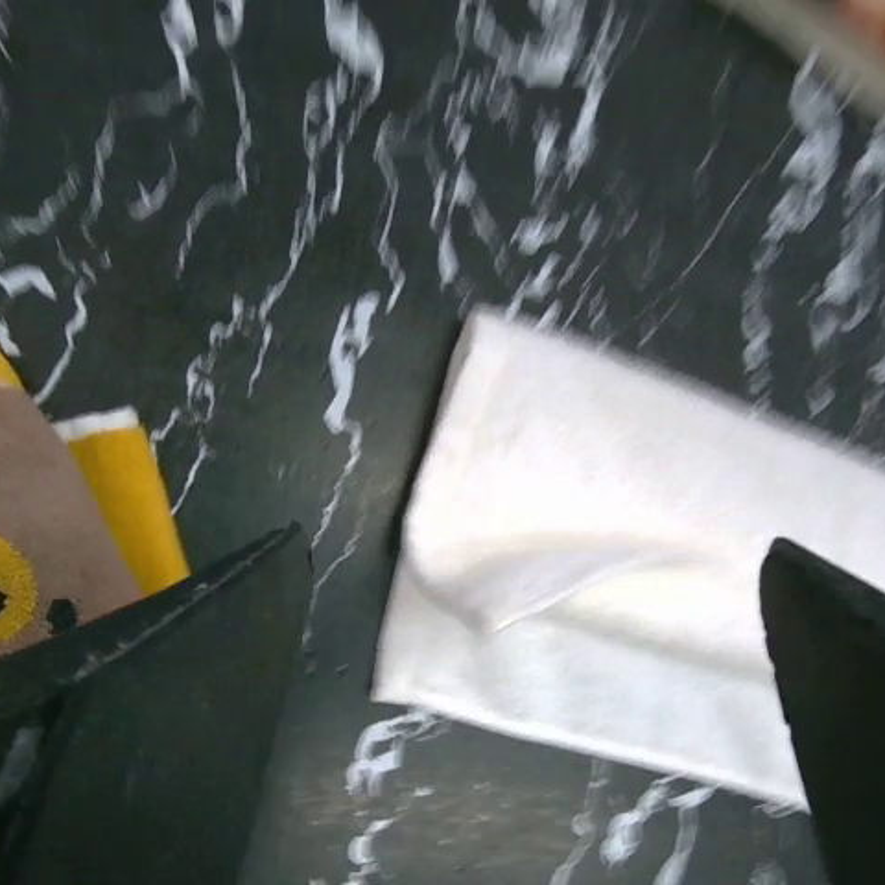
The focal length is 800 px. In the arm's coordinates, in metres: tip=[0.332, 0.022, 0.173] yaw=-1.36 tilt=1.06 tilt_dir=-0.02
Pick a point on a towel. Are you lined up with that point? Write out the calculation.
Towel: at (611, 487)
Where the gripper would land if lowered straight down: (381, 556)
Offset right in the picture ≈ 0.092 m
Offset up in the picture ≈ 0.028 m
Picture right, in the arm's axes = (cos(yaw), sin(yaw)) = (cos(-1.36), sin(-1.36)) = (0.209, -0.978)
Picture up, in the arm's axes = (-sin(yaw), cos(yaw)) = (0.978, 0.209)
Move = offset right × picture right + offset up × picture up = 0.092 × (0.209, -0.978) + 0.028 × (0.978, 0.209) = (0.047, -0.084) m
Target = tip + move = (0.332, 0.022) + (0.047, -0.084) = (0.379, -0.062) m
Length of the move = √(0.047² + (-0.084)²) = 0.096 m
Lined up (within 0.02 m)? 0.096 ≥ 0.02, so no
